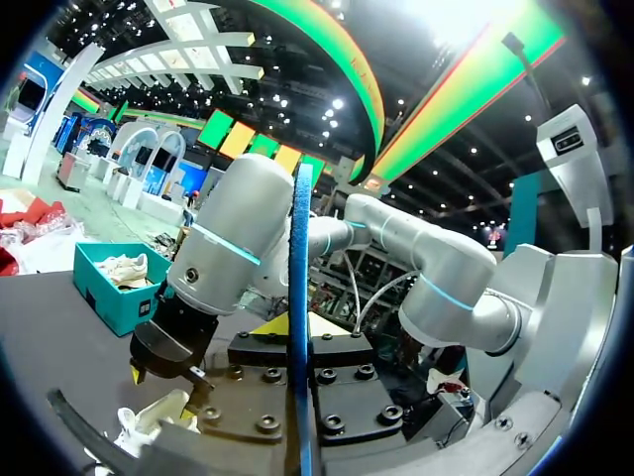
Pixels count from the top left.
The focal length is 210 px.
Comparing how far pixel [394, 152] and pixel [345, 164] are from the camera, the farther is pixel [345, 164].
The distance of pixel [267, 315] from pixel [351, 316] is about 1.13 m.
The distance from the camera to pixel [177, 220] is 4.54 m.
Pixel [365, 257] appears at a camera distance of 2.31 m.
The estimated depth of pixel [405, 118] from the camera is 4.55 m.
